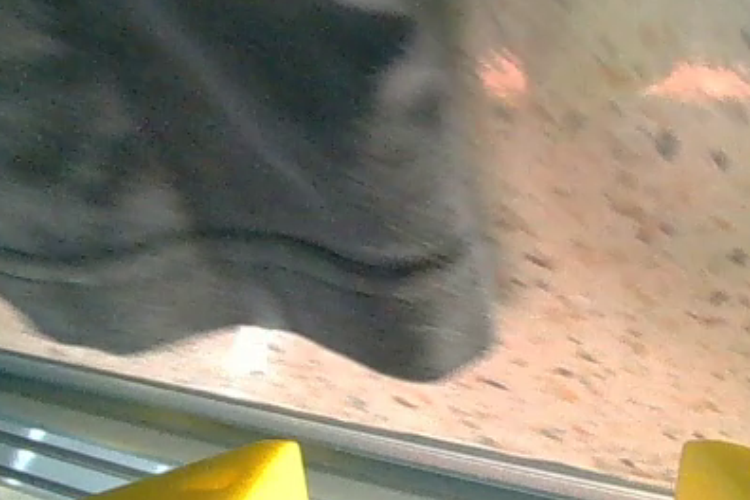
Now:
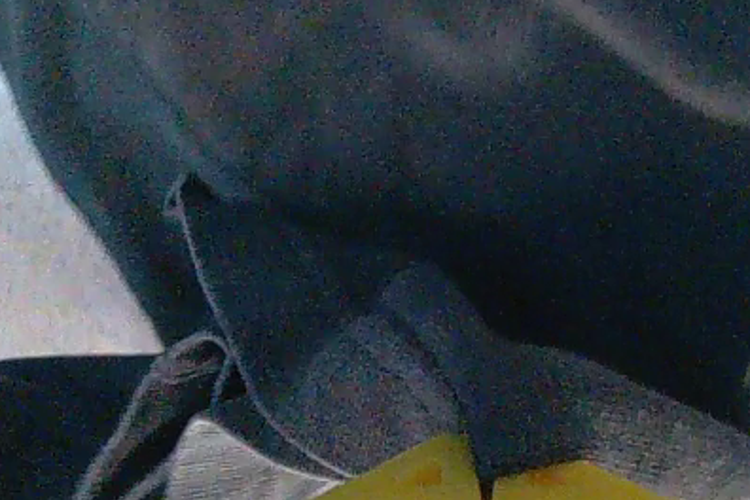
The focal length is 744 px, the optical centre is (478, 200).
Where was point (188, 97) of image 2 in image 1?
out of view
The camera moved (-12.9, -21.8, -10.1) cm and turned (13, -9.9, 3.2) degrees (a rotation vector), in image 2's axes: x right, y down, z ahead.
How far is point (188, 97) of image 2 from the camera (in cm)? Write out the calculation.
Same point in image 1: out of view, so can't triangulate
Depth ≈ 19.5 cm
